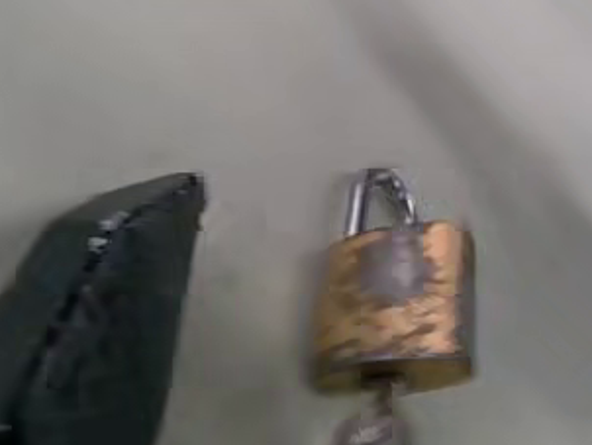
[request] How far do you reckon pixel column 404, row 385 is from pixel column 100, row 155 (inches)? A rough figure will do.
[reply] ~2 in
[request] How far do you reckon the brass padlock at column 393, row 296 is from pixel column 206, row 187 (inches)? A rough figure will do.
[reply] ~1 in
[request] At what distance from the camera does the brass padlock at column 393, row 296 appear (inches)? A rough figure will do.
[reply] ~4 in
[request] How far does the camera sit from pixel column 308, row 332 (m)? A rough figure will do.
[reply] ~0.11 m
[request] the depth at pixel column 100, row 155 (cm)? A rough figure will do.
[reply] ~10 cm
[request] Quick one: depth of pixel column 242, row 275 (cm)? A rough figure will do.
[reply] ~11 cm
